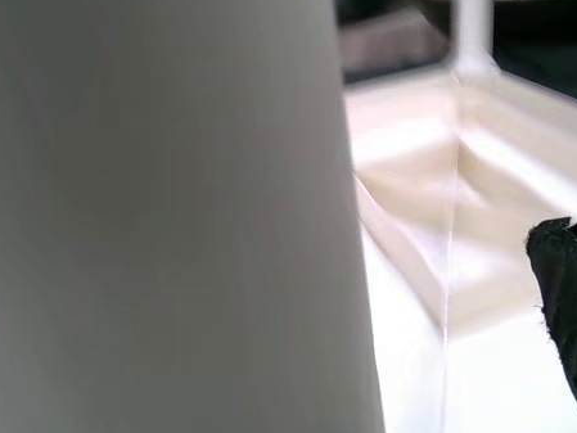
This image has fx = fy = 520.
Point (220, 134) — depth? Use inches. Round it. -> It's 2 in away.
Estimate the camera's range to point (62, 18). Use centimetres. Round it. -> 6 cm or so.
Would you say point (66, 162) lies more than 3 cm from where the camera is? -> yes
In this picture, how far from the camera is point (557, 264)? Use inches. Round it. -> The camera is 3 in from point (557, 264).
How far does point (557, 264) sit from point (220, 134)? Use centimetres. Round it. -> About 6 cm.
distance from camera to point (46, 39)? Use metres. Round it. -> Roughly 0.06 m.
